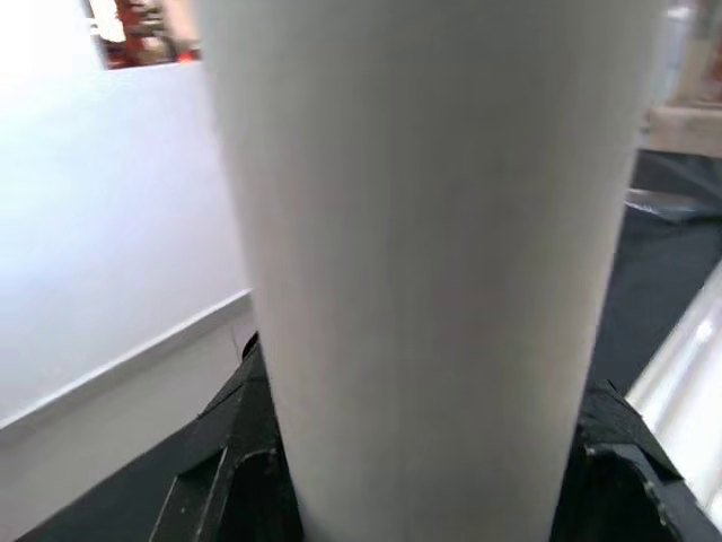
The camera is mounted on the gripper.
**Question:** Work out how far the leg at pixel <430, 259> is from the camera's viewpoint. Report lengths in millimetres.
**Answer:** Roughly 46 mm from the viewpoint.

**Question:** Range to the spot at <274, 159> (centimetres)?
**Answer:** I'd estimate 4.5 cm.

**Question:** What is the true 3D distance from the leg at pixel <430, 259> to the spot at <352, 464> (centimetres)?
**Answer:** About 2.7 cm.

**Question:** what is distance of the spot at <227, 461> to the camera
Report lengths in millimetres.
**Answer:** It's roughly 60 mm from the lens.

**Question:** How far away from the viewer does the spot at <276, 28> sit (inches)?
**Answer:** 1.6 in from the camera.

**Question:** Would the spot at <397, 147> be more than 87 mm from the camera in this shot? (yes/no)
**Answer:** No.

